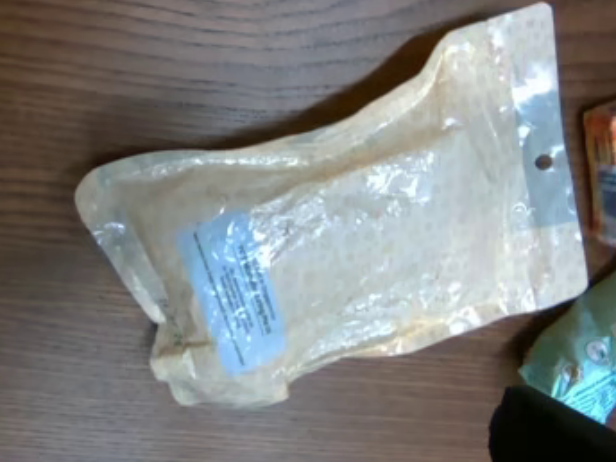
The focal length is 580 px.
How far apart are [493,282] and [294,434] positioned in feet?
0.45

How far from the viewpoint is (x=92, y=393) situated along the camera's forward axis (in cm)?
29.6

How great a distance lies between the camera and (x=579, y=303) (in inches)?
13.60

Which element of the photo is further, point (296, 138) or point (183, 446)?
point (183, 446)

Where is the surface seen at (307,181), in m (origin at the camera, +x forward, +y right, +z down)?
(0.259, -0.001, -0.022)

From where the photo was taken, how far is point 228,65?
0.881ft

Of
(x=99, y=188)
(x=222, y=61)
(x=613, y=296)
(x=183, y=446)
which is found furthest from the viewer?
(x=613, y=296)

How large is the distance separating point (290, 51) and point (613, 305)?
21.6 centimetres

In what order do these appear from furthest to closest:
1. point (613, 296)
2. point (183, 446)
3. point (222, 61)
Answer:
1. point (613, 296)
2. point (183, 446)
3. point (222, 61)

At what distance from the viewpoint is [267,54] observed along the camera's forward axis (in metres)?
0.27

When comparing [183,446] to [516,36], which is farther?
[183,446]

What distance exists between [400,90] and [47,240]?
0.592 ft

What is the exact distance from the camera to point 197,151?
9.88 inches

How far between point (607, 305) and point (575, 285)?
24 mm

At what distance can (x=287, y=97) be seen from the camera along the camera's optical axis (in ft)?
0.92

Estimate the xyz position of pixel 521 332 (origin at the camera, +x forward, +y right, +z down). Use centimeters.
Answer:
(35.6, 11.9, 5.7)

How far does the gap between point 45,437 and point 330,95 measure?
231 mm

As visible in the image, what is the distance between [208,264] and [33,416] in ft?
0.45

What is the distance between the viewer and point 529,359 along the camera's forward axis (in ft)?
1.14

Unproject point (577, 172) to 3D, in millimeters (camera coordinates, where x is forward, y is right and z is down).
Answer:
(333, 141, -32)

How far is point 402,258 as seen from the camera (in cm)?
28.6

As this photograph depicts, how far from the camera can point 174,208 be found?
24.7cm

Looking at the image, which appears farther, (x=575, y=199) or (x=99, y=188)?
(x=575, y=199)
